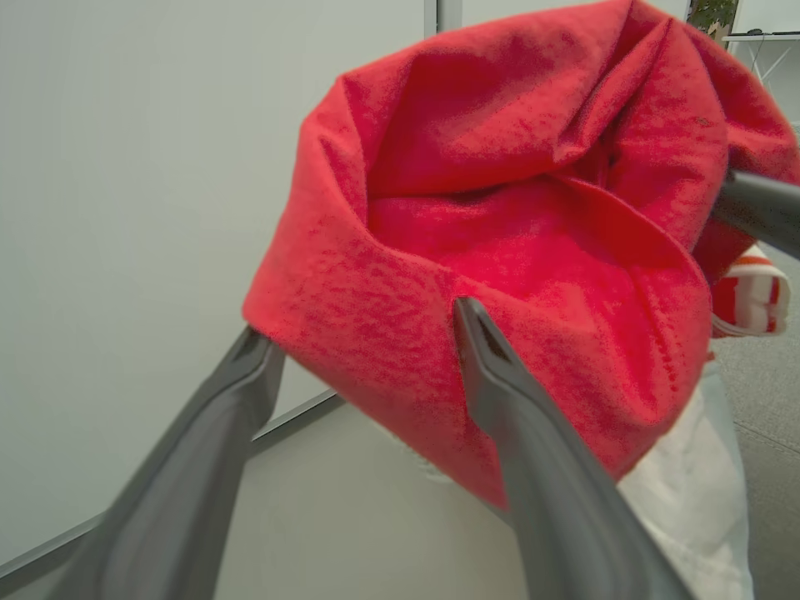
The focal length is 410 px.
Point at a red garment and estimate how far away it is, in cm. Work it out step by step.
Pixel: (516, 152)
Opposite edges: (339, 77), (706, 352)
Apparent size = sqrt((706 - 339)^2 + (352 - 77)^2) = 459 px
Real size ≈ 12.1 cm
Distance from the camera = focal length * real size / apparent size = 410 * 12.1 / 459 = 10.8 cm
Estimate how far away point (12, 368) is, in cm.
44.6
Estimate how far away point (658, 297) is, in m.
0.110
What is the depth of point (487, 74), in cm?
11.2
